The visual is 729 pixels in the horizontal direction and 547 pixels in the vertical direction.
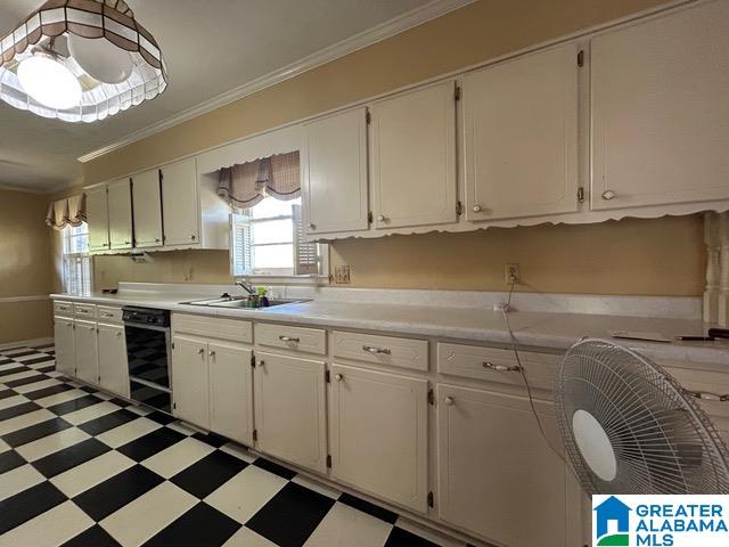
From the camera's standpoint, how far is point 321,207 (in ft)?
6.44

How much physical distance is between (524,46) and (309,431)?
2197mm

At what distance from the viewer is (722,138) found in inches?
42.9

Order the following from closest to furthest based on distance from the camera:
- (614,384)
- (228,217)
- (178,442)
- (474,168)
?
(614,384) → (474,168) → (178,442) → (228,217)

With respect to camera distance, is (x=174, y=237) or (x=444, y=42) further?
(x=174, y=237)

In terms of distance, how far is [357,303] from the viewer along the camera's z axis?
2.07 m

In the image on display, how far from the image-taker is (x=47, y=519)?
1482 mm

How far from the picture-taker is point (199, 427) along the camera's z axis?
2.26 metres

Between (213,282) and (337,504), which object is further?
(213,282)

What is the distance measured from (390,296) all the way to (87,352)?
10.0 ft

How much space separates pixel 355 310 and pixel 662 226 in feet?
4.89

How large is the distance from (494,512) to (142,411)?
2722mm

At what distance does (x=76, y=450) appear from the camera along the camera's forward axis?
2.03 m

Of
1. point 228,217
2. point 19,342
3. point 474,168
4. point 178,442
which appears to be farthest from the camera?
point 19,342

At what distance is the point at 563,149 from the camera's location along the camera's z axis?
1329 mm

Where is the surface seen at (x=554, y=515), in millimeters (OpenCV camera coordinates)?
(688, 877, 1129)

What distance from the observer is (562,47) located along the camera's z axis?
1.32m

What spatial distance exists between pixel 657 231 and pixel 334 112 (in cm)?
177

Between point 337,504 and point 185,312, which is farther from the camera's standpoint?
point 185,312

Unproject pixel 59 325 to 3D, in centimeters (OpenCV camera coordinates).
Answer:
(-329, 56, 337)

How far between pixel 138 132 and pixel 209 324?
2468mm

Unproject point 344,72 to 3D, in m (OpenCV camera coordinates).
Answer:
(-0.13, -1.30, 2.01)

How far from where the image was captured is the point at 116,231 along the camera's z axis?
11.0 ft
